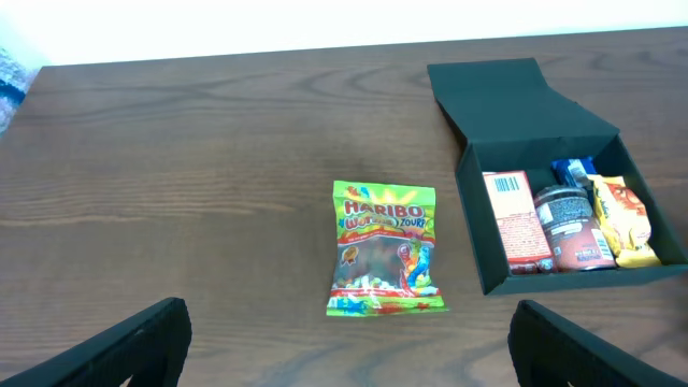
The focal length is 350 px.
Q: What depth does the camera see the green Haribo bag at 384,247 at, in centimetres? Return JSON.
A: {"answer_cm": 43.4}
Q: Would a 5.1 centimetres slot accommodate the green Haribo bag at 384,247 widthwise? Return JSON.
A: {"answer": false}
